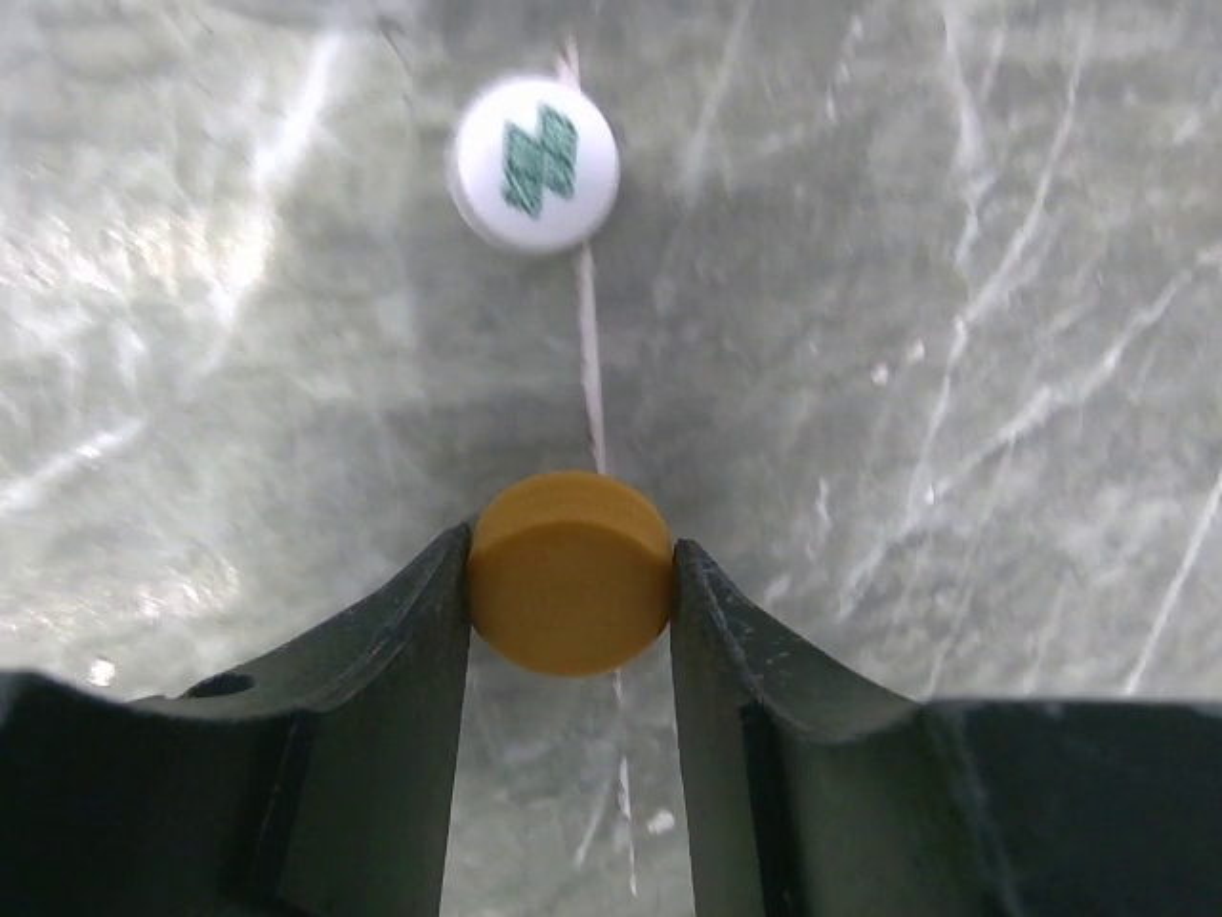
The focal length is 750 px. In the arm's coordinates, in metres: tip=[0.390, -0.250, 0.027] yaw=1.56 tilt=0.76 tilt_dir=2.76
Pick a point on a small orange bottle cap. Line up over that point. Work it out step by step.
Small orange bottle cap: pixel (569, 585)
Spot straight below the gripper: (578, 552)
Offset right in the picture: about -0.007 m
Offset up in the picture: about 0.000 m
Picture right, in the arm's axes = (cos(yaw), sin(yaw)) = (cos(1.56), sin(1.56)) = (0.011, 1.000)
Picture up, in the arm's axes = (-sin(yaw), cos(yaw)) = (-1.000, 0.011)
Move = offset right * picture right + offset up * picture up = -0.007 * (0.011, 1.000) + 0.000 * (-1.000, 0.011) = (0.000, -0.007) m
Goal = tip + move = (0.390, -0.250) + (0.000, -0.007) = (0.390, -0.257) m
Distance to move = sqrt(0.000^2 + (-0.007)^2) = 0.007 m
Lined up to begin with (within 0.02 m)? 0.007 < 0.02, so yes
